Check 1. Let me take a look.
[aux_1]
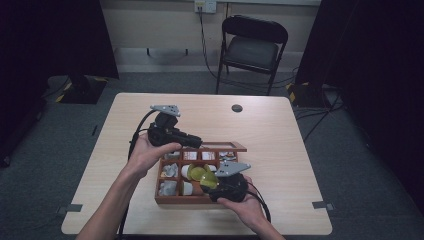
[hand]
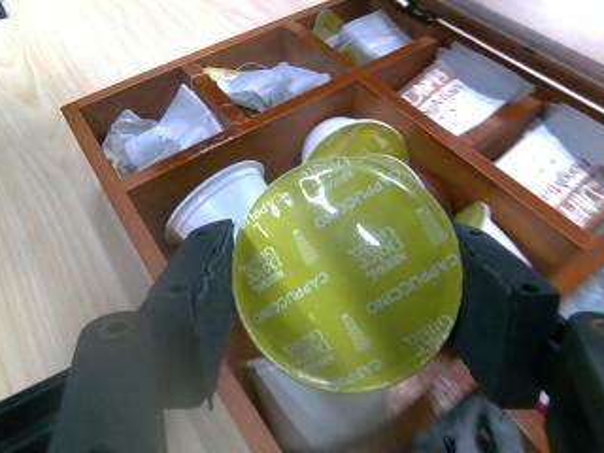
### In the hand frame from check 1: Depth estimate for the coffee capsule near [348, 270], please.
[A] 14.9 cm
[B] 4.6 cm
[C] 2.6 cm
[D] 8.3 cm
D

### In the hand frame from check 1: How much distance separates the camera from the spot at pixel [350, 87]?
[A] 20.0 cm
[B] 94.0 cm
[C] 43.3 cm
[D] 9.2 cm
A

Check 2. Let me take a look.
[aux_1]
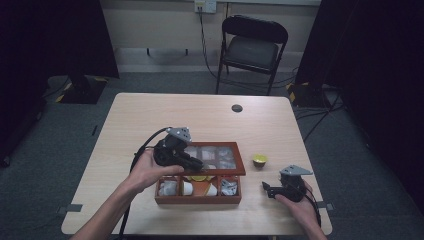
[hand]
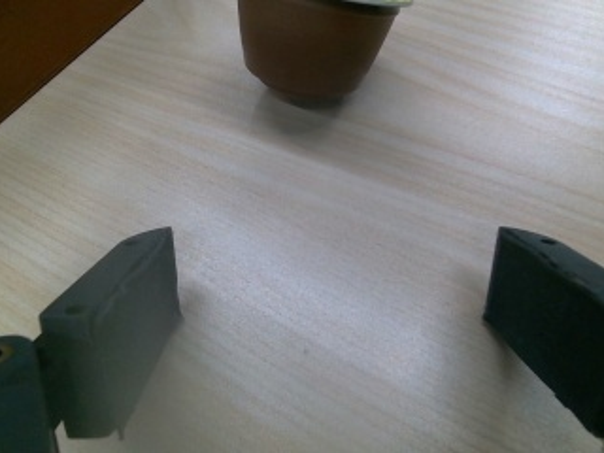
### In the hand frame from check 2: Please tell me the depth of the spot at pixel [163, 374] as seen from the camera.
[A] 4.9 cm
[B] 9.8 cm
B

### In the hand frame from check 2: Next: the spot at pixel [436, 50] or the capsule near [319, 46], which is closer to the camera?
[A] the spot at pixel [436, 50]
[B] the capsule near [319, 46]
B

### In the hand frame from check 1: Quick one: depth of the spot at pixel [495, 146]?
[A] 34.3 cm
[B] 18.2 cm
B

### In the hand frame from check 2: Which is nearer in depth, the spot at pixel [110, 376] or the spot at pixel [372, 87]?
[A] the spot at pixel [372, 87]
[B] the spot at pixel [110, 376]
B

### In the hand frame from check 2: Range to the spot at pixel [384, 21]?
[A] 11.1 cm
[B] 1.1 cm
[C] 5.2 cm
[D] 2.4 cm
A

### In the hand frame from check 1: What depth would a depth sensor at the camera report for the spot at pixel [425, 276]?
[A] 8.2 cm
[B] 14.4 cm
A

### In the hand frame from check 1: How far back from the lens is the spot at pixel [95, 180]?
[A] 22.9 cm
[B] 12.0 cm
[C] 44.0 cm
A

